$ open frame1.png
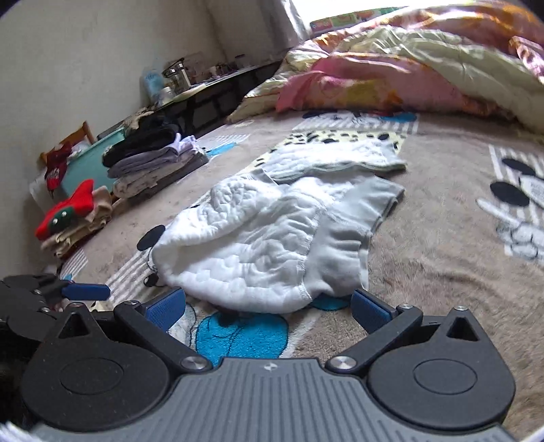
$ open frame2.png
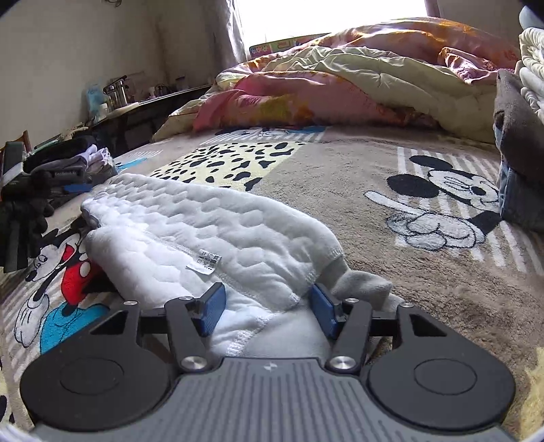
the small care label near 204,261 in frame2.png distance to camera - 6.3 inches
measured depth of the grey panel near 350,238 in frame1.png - 10.2 inches
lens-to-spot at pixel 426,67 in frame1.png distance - 16.7 inches
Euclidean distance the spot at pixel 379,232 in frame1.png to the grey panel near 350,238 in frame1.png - 1.5 inches
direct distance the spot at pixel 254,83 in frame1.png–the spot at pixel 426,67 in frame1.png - 72.2 inches
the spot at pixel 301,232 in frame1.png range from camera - 10.3 inches
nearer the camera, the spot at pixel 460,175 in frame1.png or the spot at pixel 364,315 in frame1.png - the spot at pixel 364,315 in frame1.png
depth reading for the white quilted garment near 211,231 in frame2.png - 7.2 inches
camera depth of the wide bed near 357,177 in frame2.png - 11.9 inches
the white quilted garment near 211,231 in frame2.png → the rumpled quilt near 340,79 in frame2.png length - 21.3 inches
